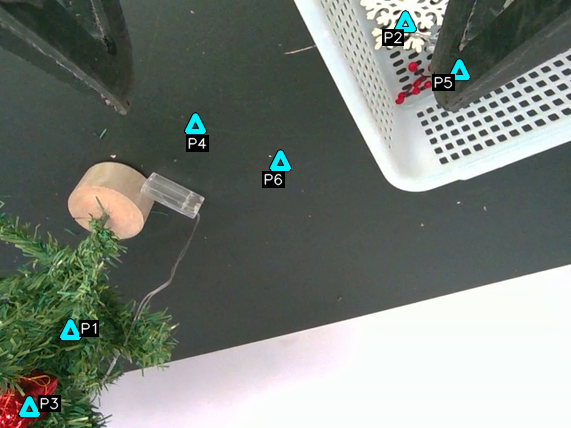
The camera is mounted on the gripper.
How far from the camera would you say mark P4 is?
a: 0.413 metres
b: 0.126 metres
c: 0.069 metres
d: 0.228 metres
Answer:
a
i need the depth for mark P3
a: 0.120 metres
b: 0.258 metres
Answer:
b
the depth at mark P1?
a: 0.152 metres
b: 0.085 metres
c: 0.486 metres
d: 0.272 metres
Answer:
d
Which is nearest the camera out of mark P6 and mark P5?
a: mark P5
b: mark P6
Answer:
a
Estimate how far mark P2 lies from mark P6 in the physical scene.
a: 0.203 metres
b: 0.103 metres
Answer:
a
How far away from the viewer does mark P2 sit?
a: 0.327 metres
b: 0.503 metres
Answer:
a
